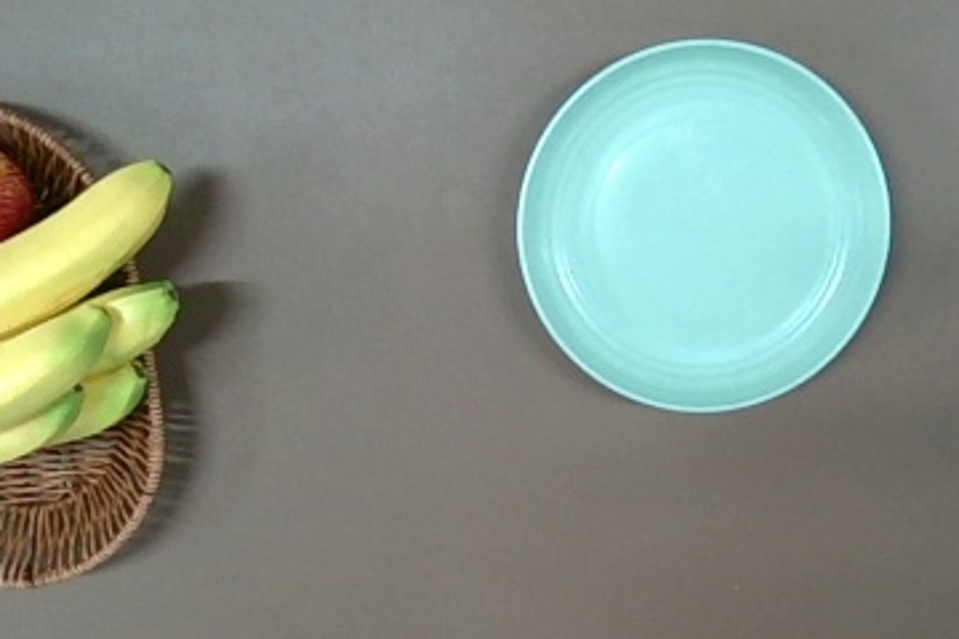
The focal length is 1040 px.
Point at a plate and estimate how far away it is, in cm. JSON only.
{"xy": [704, 203], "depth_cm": 57.2}
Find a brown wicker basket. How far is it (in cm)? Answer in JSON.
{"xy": [35, 520], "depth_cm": 61.5}
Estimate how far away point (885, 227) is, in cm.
54.8
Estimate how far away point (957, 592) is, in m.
0.622
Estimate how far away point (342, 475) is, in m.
0.616
